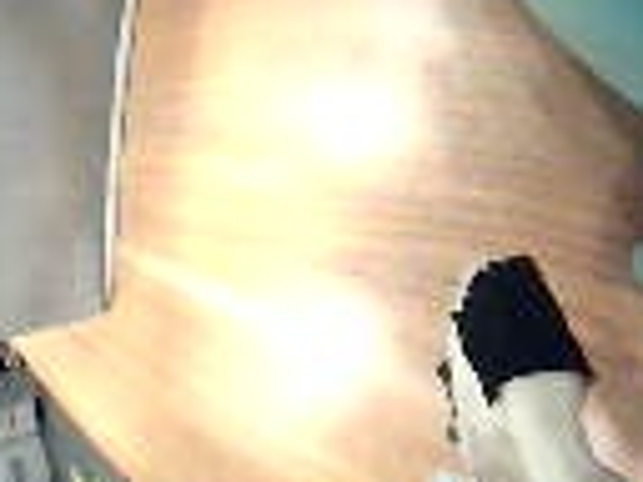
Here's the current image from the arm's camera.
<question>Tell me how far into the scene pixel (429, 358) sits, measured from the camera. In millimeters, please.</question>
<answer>Pixel (429, 358) sits about 130 millimeters away.</answer>
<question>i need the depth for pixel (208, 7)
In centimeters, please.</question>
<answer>Its depth is about 17.1 centimeters.</answer>
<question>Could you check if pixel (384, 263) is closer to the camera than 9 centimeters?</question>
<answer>no</answer>
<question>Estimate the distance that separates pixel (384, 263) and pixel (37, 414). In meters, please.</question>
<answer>Estimated: 3.555 meters.</answer>
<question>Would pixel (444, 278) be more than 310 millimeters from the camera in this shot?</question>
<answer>no</answer>
